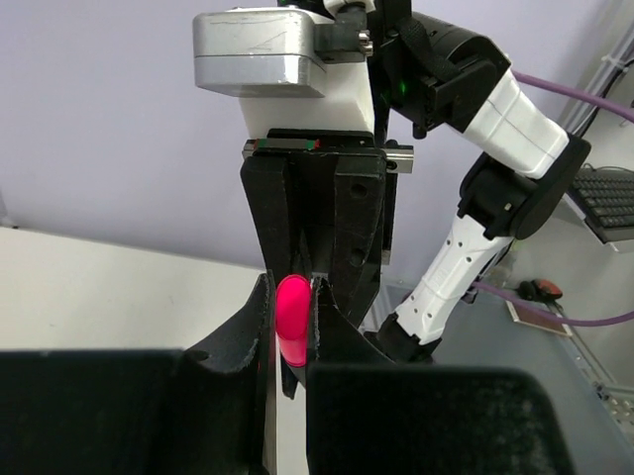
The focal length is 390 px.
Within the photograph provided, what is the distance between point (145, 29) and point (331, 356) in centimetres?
68.9

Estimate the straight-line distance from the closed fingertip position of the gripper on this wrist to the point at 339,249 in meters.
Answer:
0.039

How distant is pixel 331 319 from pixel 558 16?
76.6 centimetres

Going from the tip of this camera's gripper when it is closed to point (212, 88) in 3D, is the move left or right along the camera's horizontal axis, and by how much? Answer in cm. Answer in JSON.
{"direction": "left", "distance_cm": 3.1}

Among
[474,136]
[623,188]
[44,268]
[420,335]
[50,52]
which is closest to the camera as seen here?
[474,136]

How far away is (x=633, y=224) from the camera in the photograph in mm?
658

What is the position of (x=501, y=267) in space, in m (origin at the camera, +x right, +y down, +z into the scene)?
(0.469, 0.070, 0.971)

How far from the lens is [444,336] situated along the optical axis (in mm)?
803

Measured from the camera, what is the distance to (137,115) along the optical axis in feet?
2.224

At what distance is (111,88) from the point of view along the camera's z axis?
65.0cm

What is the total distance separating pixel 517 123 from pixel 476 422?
1.215 feet

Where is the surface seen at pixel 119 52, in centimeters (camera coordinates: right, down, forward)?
(-31.7, -30.2, 61.9)

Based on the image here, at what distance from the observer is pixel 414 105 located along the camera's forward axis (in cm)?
25.5

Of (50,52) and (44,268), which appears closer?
(50,52)

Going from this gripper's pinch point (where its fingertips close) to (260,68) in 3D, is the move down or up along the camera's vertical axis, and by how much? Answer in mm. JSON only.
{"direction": "up", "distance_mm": 74}

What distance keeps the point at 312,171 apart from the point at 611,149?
944 mm

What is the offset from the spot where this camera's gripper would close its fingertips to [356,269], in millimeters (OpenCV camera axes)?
(25, -4, 34)

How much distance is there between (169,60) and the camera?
2.064 feet

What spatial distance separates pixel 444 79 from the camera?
23.7 cm

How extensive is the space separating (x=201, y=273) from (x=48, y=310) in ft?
0.856

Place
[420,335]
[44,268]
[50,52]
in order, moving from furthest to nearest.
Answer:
[44,268] → [50,52] → [420,335]

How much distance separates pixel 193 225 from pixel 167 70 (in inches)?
12.08

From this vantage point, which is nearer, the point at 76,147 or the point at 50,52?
the point at 50,52

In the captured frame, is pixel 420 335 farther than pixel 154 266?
No

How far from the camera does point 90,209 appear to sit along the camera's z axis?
2.574 feet

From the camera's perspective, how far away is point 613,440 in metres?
0.699

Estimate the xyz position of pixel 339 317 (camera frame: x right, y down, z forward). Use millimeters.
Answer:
(6, 20, 101)
